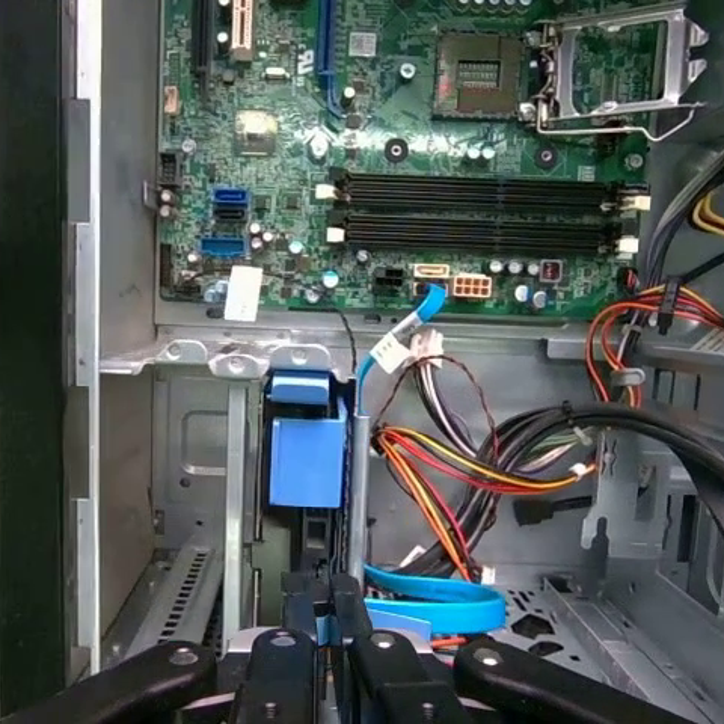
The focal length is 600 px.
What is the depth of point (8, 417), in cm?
16.1
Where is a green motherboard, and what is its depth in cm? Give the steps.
Position in the image: (353, 150)
Opposite edges: (160, 159), (644, 159)
Apparent size = 644 − 160 = 484 px
Actual size ≈ 24.3 cm
Depth = focal length × actual size ÷ apparent size = 600 × 24.3 ÷ 484 = 30.1 cm
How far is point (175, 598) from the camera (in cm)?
26.9
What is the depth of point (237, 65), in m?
0.300
